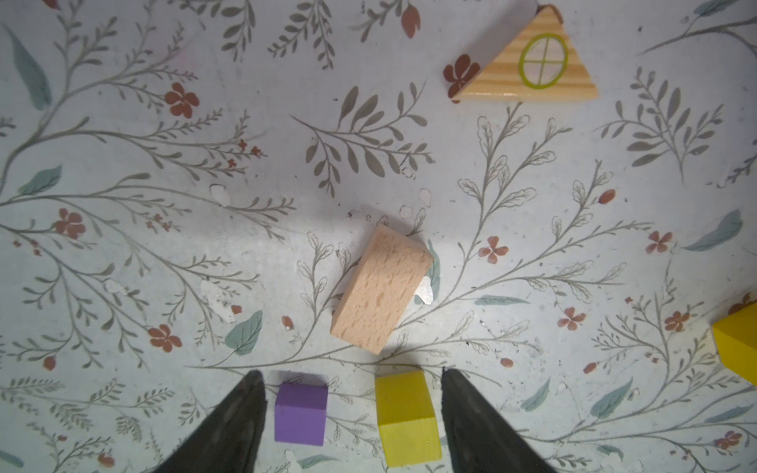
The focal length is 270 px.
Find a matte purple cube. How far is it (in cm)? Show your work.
Pixel: (301, 413)
Opposite edges: (275, 411), (326, 416)
Size in the image = sqrt((326 - 275)^2 + (416 - 411)^2) = 51 px
Real size ≈ 3.0 cm
Distance from the camera = focal length * real size / size in the image = 270 * 3.0 / 51 = 15.9 cm
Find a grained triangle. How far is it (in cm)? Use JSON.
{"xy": [528, 69], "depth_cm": 10.4}
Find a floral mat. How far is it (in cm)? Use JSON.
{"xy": [122, 205], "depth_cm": 13.8}
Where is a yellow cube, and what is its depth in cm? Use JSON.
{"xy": [405, 413], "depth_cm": 13.9}
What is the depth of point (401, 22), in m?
0.11
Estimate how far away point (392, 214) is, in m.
0.14
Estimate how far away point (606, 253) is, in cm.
13.9
